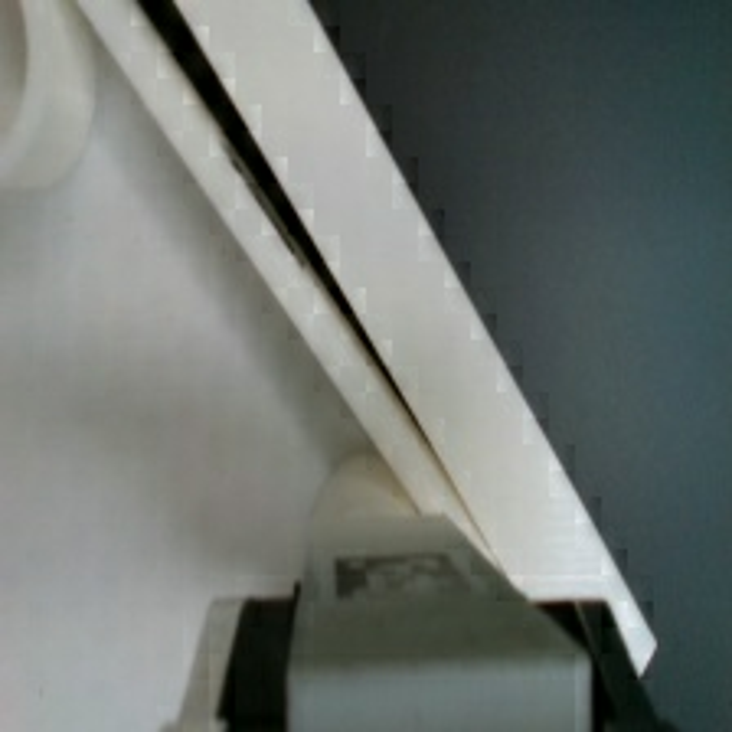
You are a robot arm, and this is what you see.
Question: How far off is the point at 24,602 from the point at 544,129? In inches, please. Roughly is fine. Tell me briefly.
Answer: Roughly 6 in in a straight line.

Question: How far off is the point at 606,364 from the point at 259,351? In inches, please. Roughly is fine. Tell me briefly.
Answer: Roughly 4 in in a straight line.

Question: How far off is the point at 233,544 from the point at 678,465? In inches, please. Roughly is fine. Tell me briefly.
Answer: Roughly 5 in in a straight line.

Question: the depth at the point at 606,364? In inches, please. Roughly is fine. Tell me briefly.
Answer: Maybe 6 in.

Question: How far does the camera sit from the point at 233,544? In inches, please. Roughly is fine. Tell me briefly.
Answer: The point at 233,544 sits about 6 in away.

